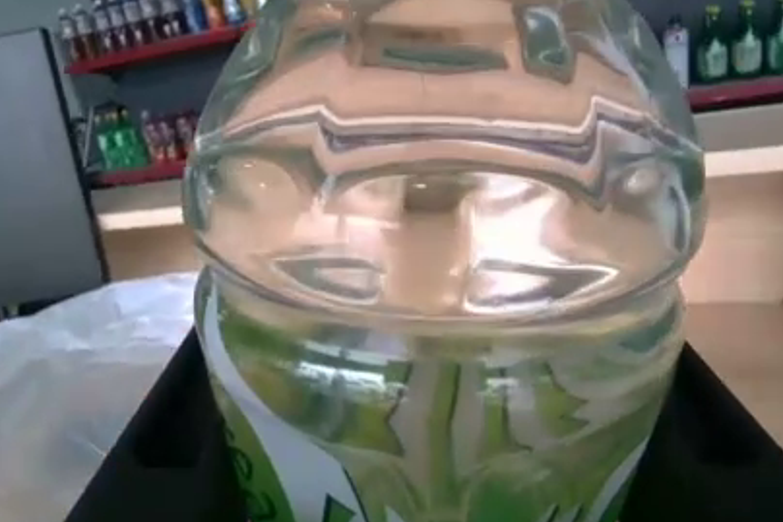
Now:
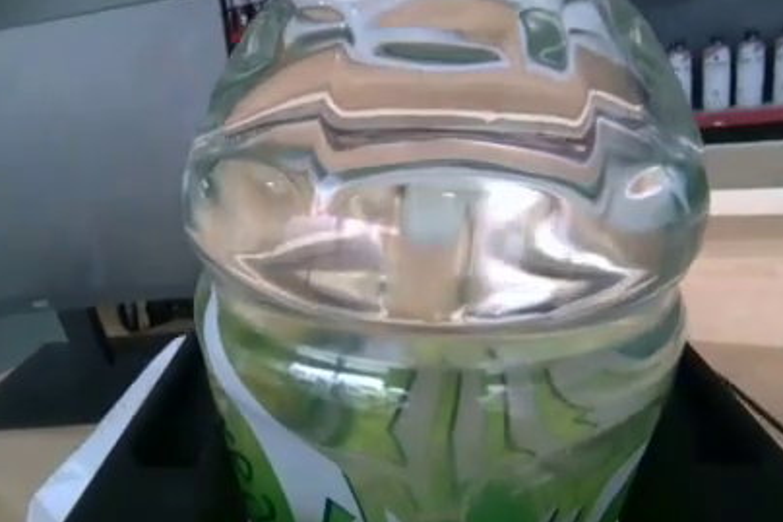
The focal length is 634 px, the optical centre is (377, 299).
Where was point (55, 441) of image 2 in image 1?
out of view
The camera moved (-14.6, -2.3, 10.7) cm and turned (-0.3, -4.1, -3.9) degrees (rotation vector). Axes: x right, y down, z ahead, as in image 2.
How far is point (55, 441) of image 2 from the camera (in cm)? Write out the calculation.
In image 1: out of view, so can't triangulate
Depth by eye: about 63.8 cm
